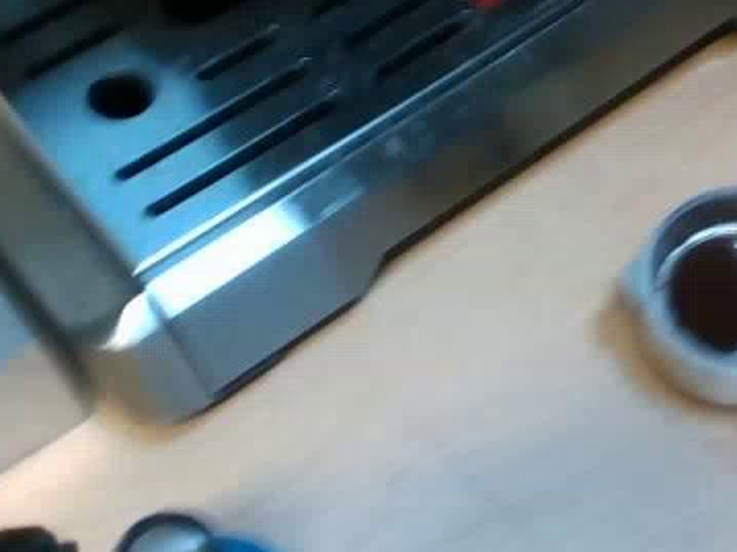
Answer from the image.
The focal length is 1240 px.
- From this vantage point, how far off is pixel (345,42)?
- 0.376 m
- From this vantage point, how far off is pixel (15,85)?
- 0.373 m
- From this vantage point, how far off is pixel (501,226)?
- 0.407 m
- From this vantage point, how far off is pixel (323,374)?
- 0.382 m
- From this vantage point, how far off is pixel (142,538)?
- 0.285 m
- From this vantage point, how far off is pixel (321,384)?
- 0.380 m
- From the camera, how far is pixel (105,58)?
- 0.376 m
